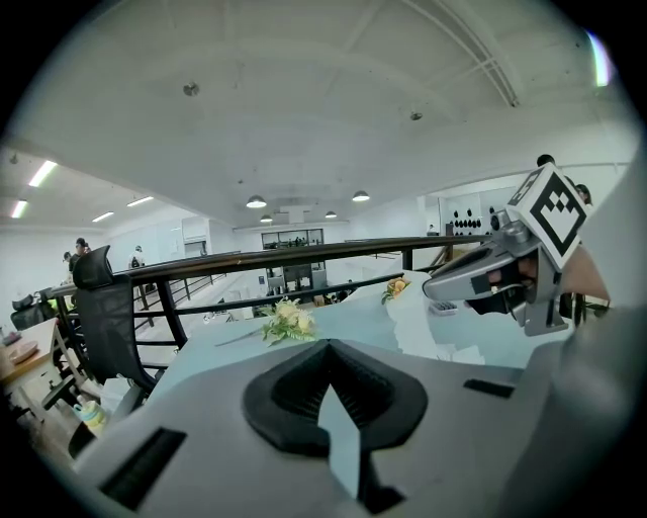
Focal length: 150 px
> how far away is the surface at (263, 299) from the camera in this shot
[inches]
26.8 in.
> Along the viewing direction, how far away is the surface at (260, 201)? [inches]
133.7 in.
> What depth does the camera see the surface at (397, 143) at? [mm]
3067 mm.
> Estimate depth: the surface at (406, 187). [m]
3.795 m.
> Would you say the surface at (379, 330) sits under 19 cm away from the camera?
No.
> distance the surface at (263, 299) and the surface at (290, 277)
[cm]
668.4 cm.
